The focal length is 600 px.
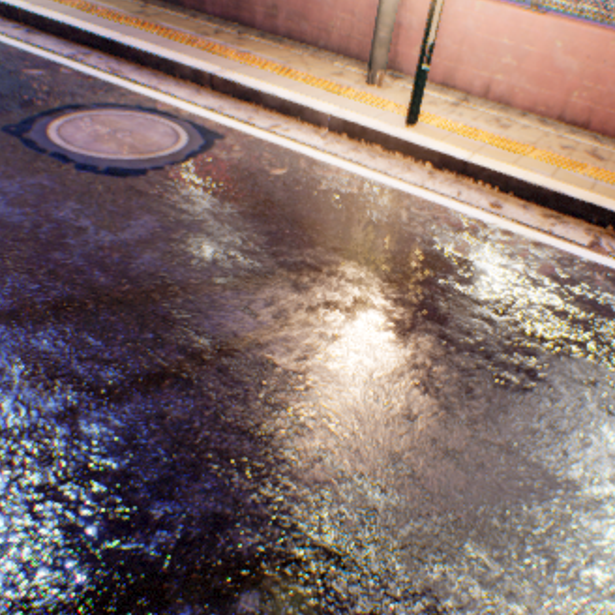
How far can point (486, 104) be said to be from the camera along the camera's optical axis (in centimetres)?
650

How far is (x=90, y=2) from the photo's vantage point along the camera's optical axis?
7862 mm

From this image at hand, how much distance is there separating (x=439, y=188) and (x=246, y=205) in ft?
5.58

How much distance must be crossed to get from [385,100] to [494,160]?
1.57 metres

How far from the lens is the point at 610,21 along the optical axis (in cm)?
555

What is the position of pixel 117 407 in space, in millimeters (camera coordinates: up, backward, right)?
(-409, -2595, -770)

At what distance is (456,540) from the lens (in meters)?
2.22

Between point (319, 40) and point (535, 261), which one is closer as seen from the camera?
point (535, 261)

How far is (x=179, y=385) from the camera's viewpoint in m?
2.74

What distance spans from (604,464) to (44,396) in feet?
7.99

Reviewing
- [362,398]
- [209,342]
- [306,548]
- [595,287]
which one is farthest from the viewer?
[595,287]

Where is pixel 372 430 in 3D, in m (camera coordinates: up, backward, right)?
(-0.53, -2.63, 0.30)

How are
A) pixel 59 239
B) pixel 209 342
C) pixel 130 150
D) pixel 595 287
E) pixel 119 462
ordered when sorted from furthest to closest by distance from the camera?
pixel 130 150 → pixel 595 287 → pixel 59 239 → pixel 209 342 → pixel 119 462

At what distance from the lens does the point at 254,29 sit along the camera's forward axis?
7790mm

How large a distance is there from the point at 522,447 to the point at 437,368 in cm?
58

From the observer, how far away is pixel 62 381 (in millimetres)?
2686

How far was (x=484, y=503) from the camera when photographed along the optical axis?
93.3 inches

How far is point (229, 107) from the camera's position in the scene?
586 cm

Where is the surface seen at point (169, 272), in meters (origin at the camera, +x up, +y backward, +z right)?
(0.20, -3.45, -0.75)

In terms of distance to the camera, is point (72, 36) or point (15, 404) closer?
point (15, 404)

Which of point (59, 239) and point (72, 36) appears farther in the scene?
point (72, 36)

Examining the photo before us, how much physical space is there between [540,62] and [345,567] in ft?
19.0

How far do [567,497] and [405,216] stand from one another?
2.50m
